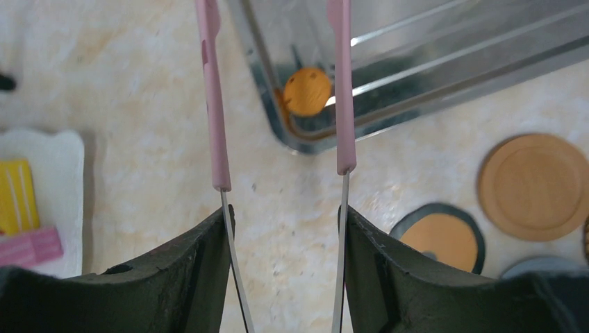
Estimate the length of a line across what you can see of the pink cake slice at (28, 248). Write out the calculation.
Actual size ≈ 3.2 cm
Edge pixels: (25, 233), (33, 265)
Apparent size = √((33 - 25)² + (265 - 233)²) = 33 px
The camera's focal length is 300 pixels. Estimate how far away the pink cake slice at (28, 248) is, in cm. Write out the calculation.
Depth = focal length · actual size / apparent size = 300 · 3.2 / 33 = 29.1 cm
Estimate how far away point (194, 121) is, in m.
0.290
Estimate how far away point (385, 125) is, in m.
0.264
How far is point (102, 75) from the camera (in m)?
0.301
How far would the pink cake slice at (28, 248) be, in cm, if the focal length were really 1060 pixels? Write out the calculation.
Depth = focal length · actual size / apparent size = 1060 · 3.2 / 33 = 102.8 cm
